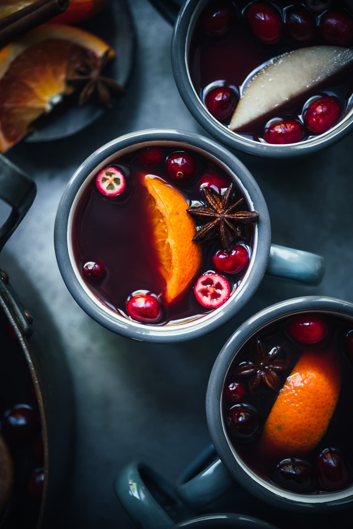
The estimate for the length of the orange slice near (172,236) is 1.9 in.
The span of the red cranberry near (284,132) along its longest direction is 0.7 in.
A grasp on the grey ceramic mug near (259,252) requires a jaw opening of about 3.4 in.
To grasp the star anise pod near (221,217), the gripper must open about 1.1 in.
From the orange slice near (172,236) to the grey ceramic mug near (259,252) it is 1.5 in.
